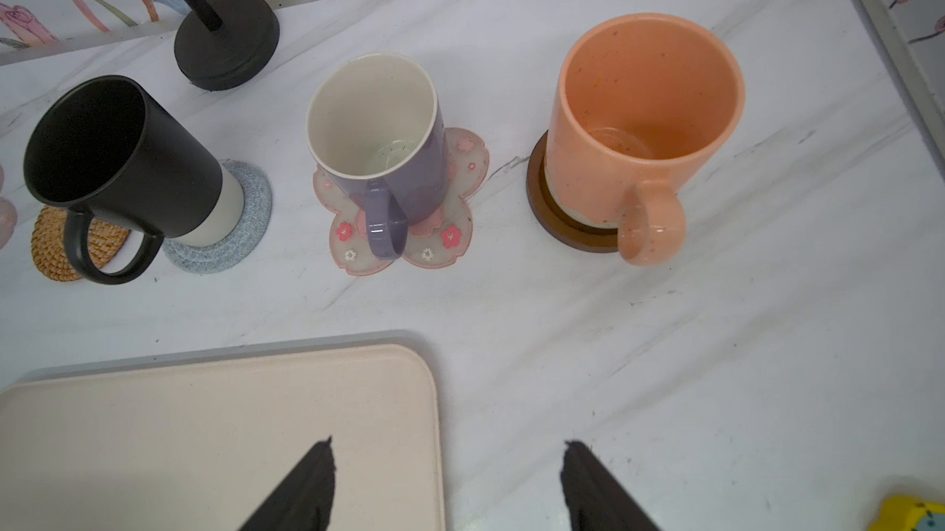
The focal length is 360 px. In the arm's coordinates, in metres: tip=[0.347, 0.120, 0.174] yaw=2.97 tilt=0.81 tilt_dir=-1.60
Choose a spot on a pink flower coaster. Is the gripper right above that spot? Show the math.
Pink flower coaster: pixel (440, 236)
Spot straight below the gripper: (479, 420)
Offset right in the picture ≈ -0.025 m
Offset up in the picture ≈ 0.130 m
Picture right, in the arm's axes = (cos(yaw), sin(yaw)) = (cos(2.97), sin(2.97)) = (-0.985, 0.171)
Picture up, in the arm's axes = (-sin(yaw), cos(yaw)) = (-0.171, -0.985)
Move = offset right × picture right + offset up × picture up = -0.025 × (-0.985, 0.171) + 0.130 × (-0.171, -0.985) = (0.002, -0.132) m
Goal = tip + move = (0.347, 0.120) + (0.002, -0.132) = (0.349, -0.012) m
Distance to move = √(0.002² + (-0.132)²) = 0.132 m
Lined up (within 0.02 m)? 0.132 ≥ 0.02, so no
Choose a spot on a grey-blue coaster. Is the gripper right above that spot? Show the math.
Grey-blue coaster: pixel (210, 258)
Spot straight below the gripper: (479, 420)
Offset right in the picture ≈ -0.226 m
Offset up in the picture ≈ 0.122 m
Picture right, in the arm's axes = (cos(yaw), sin(yaw)) = (cos(2.97), sin(2.97)) = (-0.985, 0.171)
Picture up, in the arm's axes = (-sin(yaw), cos(yaw)) = (-0.171, -0.985)
Move = offset right × picture right + offset up × picture up = -0.226 × (-0.985, 0.171) + 0.122 × (-0.171, -0.985) = (0.202, -0.159) m
Goal = tip + move = (0.347, 0.120) + (0.202, -0.159) = (0.549, -0.039) m
Distance to move = √(0.202² + (-0.159)²) = 0.257 m
Lined up (within 0.02 m)? 0.257 ≥ 0.02, so no
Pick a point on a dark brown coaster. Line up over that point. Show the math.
Dark brown coaster: pixel (588, 238)
Spot straight below the gripper: (479, 420)
Offset right in the picture ≈ 0.085 m
Offset up in the picture ≈ 0.115 m
Picture right, in the arm's axes = (cos(yaw), sin(yaw)) = (cos(2.97), sin(2.97)) = (-0.985, 0.171)
Picture up, in the arm's axes = (-sin(yaw), cos(yaw)) = (-0.171, -0.985)
Move = offset right × picture right + offset up × picture up = 0.085 × (-0.985, 0.171) + 0.115 × (-0.171, -0.985) = (-0.103, -0.099) m
Goal = tip + move = (0.347, 0.120) + (-0.103, -0.099) = (0.244, 0.021) m
Distance to move = √((-0.103)² + (-0.099)²) = 0.143 m
Lined up before moving (within 0.02 m)? 0.143 ≥ 0.02, so no
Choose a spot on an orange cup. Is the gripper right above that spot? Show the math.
Orange cup: pixel (651, 89)
Spot straight below the gripper: (479, 420)
Offset right in the picture ≈ 0.123 m
Offset up in the picture ≈ 0.188 m
Picture right, in the arm's axes = (cos(yaw), sin(yaw)) = (cos(2.97), sin(2.97)) = (-0.985, 0.171)
Picture up, in the arm's axes = (-sin(yaw), cos(yaw)) = (-0.171, -0.985)
Move = offset right × picture right + offset up × picture up = 0.123 × (-0.985, 0.171) + 0.188 × (-0.171, -0.985) = (-0.153, -0.164) m
Goal = tip + move = (0.347, 0.120) + (-0.153, -0.164) = (0.194, -0.044) m
Distance to move = √((-0.153)² + (-0.164)²) = 0.224 m
Lined up (within 0.02 m)? 0.224 ≥ 0.02, so no
